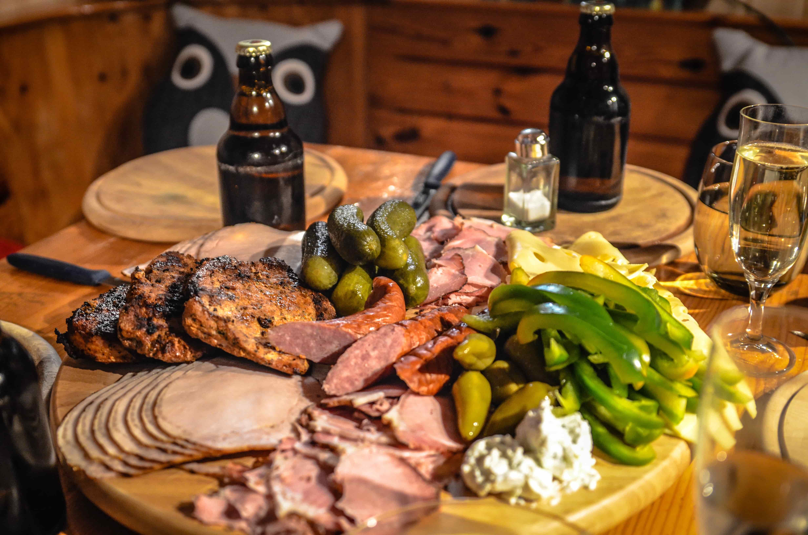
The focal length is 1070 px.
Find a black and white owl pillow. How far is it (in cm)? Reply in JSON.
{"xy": [217, 74], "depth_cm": 182.1}
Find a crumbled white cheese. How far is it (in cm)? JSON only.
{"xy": [533, 458], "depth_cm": 68.9}
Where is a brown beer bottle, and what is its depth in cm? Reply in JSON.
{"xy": [259, 150], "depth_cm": 99.2}
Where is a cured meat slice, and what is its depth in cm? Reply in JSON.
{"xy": [235, 407], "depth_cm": 74.3}
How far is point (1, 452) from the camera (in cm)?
68.0
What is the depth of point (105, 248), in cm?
108.2
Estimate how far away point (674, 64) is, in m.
1.782
